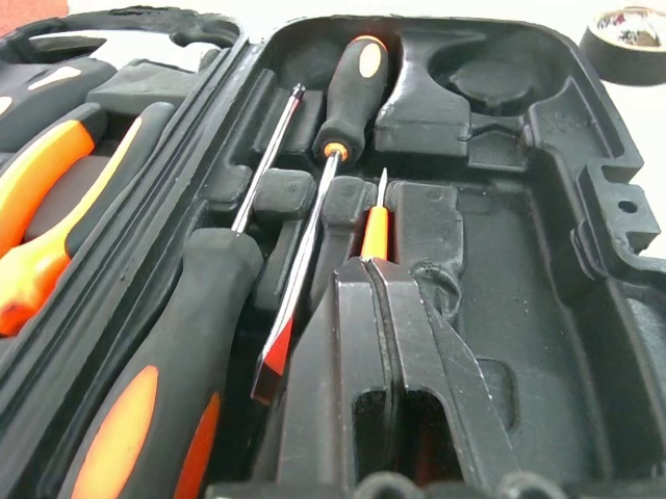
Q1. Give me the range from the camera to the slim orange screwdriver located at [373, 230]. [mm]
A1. 123

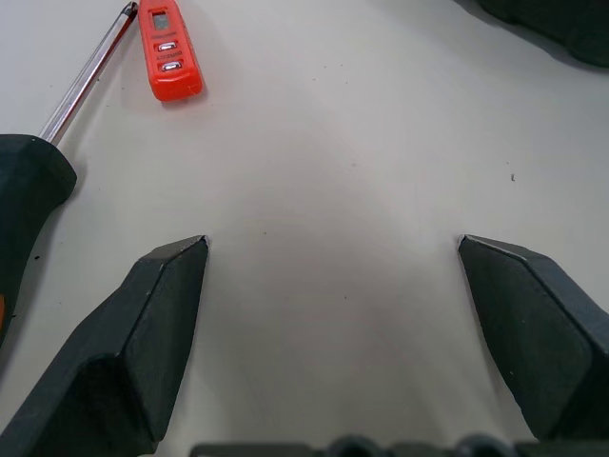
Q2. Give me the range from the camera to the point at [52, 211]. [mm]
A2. 112

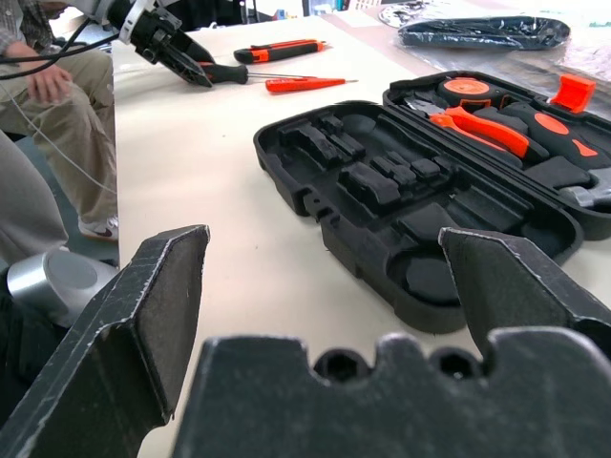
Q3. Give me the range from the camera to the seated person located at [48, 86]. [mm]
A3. 743

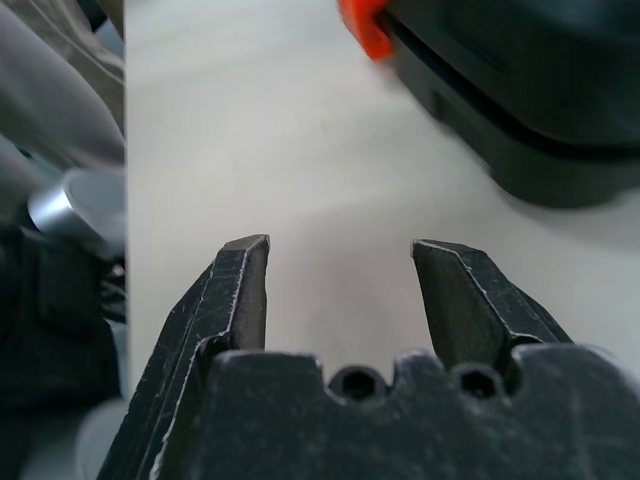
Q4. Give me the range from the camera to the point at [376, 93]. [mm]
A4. 177

